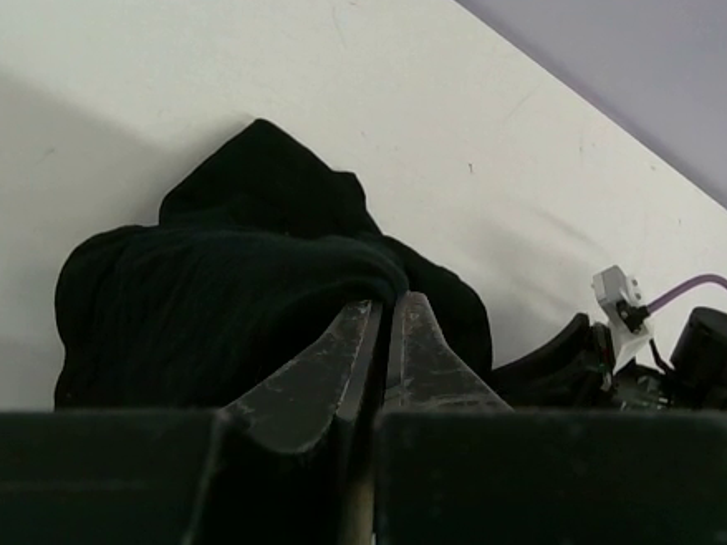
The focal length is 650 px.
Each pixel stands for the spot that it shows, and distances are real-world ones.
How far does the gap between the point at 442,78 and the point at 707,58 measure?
0.942 ft

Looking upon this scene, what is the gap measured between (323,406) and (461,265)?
562mm

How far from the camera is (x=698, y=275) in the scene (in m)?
0.827

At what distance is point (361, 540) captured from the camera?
107 millimetres

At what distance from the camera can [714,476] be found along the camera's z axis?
3.2 centimetres

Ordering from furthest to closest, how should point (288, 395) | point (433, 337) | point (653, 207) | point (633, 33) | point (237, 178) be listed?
point (653, 207) → point (633, 33) → point (237, 178) → point (433, 337) → point (288, 395)

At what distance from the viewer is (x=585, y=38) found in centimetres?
68.2

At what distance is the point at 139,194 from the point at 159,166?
1.08 inches

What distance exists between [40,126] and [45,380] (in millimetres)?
176

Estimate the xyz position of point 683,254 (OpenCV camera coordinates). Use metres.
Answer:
(0.418, -0.023, 0.817)

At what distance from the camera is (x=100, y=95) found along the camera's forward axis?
19.36 inches

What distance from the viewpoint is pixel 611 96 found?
2.488ft

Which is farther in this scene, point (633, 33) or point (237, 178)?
point (633, 33)

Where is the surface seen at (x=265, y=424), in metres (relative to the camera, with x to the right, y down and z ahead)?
(-0.011, 0.017, 0.076)

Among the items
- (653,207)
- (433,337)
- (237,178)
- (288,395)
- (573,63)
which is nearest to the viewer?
(288,395)

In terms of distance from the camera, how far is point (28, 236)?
45.9 centimetres

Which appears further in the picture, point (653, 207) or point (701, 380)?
point (653, 207)

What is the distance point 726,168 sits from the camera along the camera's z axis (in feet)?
2.683

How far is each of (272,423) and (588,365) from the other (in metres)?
0.505

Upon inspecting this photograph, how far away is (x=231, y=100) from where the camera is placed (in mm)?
541

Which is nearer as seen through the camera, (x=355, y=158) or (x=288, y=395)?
(x=288, y=395)

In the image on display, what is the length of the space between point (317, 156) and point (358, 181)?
4.2 centimetres

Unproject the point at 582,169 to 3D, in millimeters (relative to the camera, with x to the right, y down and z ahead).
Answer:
(257, -121, 742)
